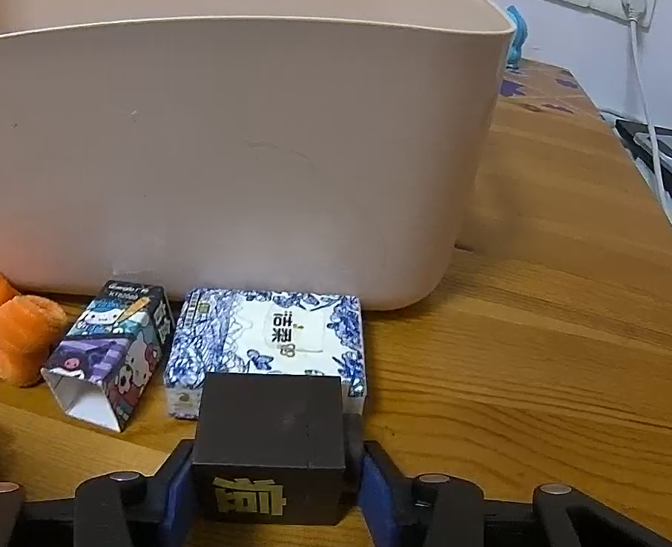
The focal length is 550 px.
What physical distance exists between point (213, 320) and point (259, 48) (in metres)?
0.090

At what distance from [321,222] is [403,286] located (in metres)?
0.045

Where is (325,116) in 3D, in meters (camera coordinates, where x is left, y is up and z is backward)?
(0.002, 0.047, -0.160)

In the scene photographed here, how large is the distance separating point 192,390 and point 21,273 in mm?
96

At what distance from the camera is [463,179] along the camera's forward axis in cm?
18.6

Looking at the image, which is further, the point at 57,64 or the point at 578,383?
the point at 578,383

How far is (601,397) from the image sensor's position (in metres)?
0.199

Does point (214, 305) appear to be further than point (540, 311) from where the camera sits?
No

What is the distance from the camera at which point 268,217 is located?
0.183 meters

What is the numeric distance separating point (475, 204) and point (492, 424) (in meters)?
0.157

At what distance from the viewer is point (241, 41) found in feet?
0.467

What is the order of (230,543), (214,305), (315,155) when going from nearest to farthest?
(230,543), (315,155), (214,305)

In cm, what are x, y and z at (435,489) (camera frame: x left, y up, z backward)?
(-1.9, -3.9, -9.5)

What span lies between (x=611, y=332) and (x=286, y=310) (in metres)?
0.150

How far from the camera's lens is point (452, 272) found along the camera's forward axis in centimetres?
25.5

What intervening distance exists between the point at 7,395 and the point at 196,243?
0.091 meters

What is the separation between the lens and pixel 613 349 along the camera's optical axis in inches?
8.75

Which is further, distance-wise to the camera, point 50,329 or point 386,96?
point 50,329

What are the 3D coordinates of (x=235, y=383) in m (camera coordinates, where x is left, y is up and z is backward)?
(0.025, -0.027, -0.135)

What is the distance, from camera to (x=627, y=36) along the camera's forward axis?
58.7cm

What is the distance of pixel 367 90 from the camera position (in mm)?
155

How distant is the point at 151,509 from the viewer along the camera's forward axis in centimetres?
9.1

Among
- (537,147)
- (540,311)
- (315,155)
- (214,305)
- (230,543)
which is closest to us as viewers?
(230,543)
